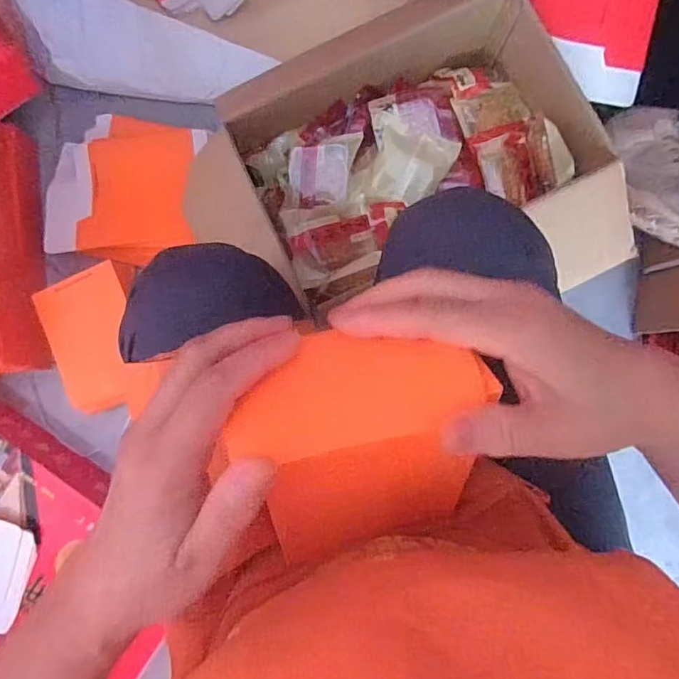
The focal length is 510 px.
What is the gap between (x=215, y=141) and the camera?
60.4cm

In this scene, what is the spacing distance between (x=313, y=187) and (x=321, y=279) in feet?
0.460

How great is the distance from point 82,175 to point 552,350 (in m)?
0.752

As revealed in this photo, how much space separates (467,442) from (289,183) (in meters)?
0.567

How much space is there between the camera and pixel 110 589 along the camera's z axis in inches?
8.90

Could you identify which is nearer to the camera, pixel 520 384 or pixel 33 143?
pixel 520 384

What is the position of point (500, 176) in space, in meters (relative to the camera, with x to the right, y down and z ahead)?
(0.205, -0.214, 0.672)

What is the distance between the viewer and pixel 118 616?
0.227 m

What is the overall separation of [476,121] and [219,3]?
0.453 metres

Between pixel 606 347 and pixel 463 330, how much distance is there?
63 mm

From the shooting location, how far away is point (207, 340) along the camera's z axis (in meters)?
0.243

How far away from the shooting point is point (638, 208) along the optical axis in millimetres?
667

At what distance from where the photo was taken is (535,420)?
0.765 ft

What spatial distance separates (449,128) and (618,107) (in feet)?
0.741

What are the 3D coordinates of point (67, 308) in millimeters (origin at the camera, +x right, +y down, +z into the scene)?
(-353, -42, 637)

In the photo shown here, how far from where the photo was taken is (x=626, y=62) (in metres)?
0.702

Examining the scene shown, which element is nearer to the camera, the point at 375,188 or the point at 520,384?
the point at 520,384

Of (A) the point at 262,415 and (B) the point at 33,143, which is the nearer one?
(A) the point at 262,415

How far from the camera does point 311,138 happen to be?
0.703 meters

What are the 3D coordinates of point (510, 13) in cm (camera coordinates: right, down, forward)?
(21.1, -41.0, 63.8)

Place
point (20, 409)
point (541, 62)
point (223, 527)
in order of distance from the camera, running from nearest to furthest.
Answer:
point (223, 527), point (541, 62), point (20, 409)

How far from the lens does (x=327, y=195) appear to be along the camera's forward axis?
692mm

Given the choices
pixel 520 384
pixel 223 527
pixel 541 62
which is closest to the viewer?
pixel 223 527
